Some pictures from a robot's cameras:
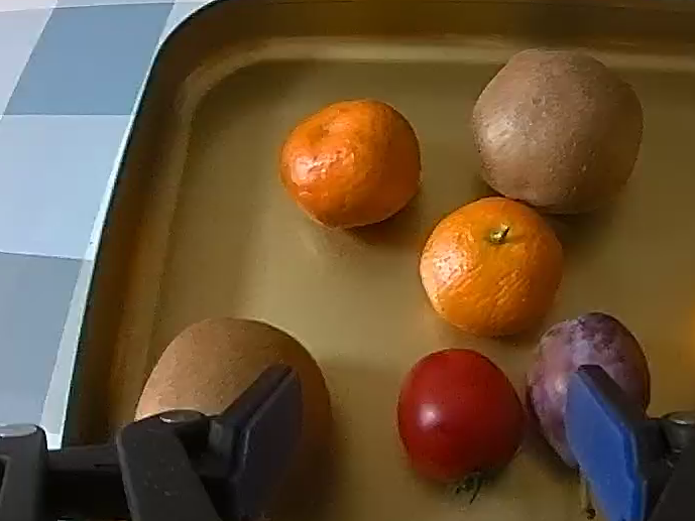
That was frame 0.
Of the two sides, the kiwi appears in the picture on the right.
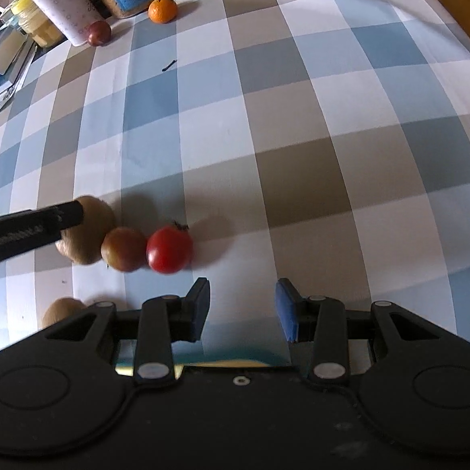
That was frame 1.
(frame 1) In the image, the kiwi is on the left.
